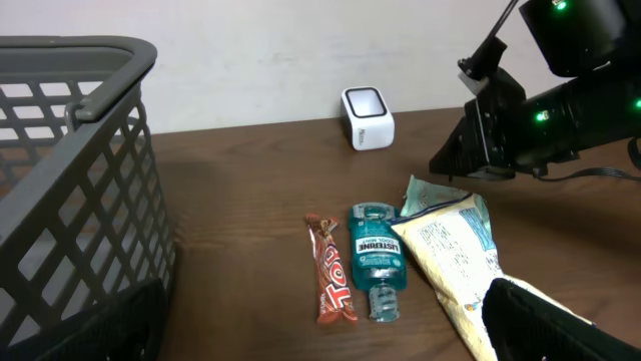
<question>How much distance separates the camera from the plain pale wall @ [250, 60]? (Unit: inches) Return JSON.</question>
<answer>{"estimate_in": 25.8}</answer>
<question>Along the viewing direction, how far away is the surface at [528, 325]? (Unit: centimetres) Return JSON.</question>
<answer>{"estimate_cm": 7.4}</answer>
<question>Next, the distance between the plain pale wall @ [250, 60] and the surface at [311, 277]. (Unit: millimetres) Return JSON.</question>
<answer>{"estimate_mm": 452}</answer>
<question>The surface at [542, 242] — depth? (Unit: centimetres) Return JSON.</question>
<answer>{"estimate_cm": 47.6}</answer>
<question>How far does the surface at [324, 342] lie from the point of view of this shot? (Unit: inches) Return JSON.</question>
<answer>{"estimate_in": 14.3}</answer>
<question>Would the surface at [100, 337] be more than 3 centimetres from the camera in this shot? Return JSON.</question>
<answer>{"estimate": true}</answer>
